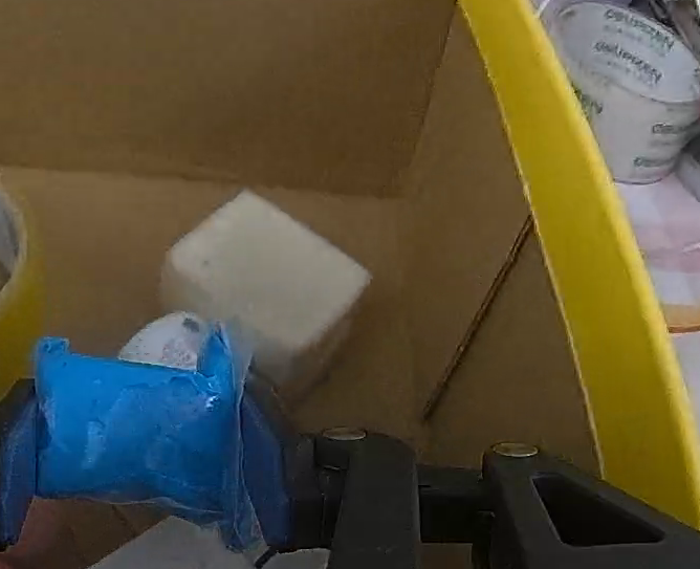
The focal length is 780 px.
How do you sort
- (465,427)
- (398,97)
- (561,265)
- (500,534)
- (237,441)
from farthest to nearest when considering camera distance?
(398,97)
(465,427)
(561,265)
(237,441)
(500,534)

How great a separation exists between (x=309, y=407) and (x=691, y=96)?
0.23 metres

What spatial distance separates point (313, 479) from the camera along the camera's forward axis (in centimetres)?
9.7

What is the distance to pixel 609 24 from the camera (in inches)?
14.12

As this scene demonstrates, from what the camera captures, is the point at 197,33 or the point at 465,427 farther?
the point at 197,33

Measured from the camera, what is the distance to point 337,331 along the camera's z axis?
22.6 centimetres

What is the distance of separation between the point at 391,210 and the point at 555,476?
0.20m

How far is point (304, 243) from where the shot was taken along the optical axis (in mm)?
236

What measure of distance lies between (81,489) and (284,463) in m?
0.04

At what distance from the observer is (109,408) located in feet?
0.41

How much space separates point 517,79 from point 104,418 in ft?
0.39

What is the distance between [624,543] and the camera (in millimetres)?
80

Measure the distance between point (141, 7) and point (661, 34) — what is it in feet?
0.86

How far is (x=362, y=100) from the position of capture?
0.26 m

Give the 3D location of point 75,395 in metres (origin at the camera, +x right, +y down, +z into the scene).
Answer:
(-0.045, 0.019, 0.124)

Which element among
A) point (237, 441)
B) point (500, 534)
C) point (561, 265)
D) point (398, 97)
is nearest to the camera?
point (500, 534)

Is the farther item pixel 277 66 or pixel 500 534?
pixel 277 66

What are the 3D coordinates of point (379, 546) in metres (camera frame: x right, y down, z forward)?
(0.004, 0.026, 0.075)

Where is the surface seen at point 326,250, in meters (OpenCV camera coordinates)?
(-0.007, -0.010, 0.236)

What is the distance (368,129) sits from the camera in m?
0.27

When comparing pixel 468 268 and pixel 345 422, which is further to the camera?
pixel 345 422

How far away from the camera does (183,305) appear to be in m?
0.23

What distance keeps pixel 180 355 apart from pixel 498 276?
8.2cm
